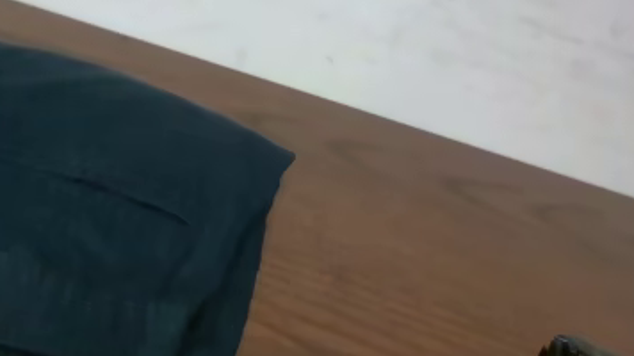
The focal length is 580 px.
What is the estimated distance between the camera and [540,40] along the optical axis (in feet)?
1.85

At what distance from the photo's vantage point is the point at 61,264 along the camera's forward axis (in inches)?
10.34

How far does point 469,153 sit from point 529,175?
0.220 ft

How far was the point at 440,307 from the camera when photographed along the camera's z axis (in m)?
0.39

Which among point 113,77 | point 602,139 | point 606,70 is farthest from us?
point 602,139

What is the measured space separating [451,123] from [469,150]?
0.109 feet

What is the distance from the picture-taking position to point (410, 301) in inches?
15.07

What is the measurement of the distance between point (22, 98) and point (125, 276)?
0.14 metres

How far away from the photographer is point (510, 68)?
580 mm

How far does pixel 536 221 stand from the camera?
0.53m

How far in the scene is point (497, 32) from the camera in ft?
1.84

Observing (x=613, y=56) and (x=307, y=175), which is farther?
(x=613, y=56)

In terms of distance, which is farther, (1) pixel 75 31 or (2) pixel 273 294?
(1) pixel 75 31

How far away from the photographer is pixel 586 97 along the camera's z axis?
23.45 inches

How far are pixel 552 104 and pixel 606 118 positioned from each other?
58mm

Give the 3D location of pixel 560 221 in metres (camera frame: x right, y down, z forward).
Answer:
(0.220, 0.040, 0.549)

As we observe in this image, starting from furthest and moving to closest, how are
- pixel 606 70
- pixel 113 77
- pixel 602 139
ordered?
pixel 602 139, pixel 606 70, pixel 113 77

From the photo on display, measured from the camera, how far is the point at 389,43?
0.57 m

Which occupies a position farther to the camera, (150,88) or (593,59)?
(593,59)

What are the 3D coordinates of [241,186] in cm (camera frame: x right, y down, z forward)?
(-4.8, 0.5, 35.7)

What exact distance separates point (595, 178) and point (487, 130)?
0.13 m

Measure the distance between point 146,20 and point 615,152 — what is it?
0.50 meters

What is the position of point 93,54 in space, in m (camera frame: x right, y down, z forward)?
(-0.206, -0.114, 0.513)
